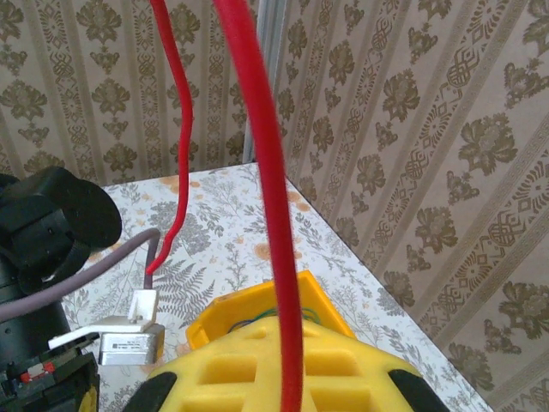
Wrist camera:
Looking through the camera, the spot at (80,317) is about 45.4 cm away.
